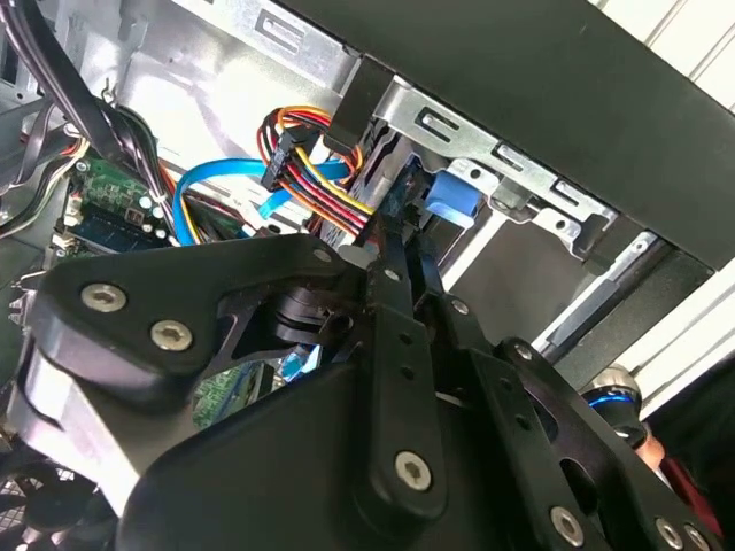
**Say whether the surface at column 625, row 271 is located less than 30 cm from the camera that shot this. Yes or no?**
Yes

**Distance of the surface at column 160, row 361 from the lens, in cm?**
6.4 cm

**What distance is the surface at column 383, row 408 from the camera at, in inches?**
2.8 in

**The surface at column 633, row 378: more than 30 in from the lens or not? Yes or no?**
No

